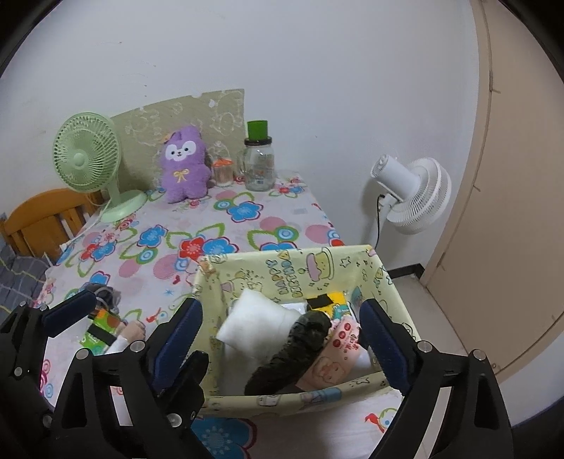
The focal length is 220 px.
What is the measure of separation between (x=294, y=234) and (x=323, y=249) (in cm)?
18.8

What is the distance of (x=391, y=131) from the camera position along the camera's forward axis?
2.160ft

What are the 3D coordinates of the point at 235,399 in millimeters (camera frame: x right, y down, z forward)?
(-30, 105, 115)

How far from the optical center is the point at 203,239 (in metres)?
0.41

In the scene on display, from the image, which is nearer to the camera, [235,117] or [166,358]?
[166,358]

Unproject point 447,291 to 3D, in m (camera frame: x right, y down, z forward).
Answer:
(1.002, 0.294, 0.998)

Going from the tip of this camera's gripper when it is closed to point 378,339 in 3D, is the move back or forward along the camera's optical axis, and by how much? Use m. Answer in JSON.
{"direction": "back", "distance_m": 0.047}

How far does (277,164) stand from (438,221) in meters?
0.94

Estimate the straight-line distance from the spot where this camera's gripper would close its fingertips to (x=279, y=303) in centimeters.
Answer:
14.7

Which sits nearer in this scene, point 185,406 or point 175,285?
point 185,406

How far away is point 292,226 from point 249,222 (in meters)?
0.09

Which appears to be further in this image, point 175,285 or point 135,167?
point 135,167

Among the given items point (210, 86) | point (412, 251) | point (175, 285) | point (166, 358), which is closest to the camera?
point (166, 358)

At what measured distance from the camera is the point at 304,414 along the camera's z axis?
17.5 centimetres

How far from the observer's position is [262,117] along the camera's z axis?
1.909 ft

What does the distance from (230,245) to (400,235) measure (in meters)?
0.94

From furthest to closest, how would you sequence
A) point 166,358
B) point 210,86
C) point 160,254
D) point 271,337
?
point 210,86, point 160,254, point 271,337, point 166,358

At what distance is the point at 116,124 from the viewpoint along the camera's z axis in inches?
18.55

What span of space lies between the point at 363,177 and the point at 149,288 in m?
0.78

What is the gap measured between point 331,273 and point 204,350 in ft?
0.54

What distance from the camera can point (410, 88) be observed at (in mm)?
548

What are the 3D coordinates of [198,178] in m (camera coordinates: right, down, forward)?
(-0.219, -0.171, 0.535)

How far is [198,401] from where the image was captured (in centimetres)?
7.3

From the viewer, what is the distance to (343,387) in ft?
0.40

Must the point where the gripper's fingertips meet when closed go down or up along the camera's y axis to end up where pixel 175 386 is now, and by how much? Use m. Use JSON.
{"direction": "down", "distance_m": 0.025}

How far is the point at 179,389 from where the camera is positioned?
7.1 cm

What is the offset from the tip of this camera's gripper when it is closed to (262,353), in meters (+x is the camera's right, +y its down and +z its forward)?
(-0.020, 0.080, 0.077)
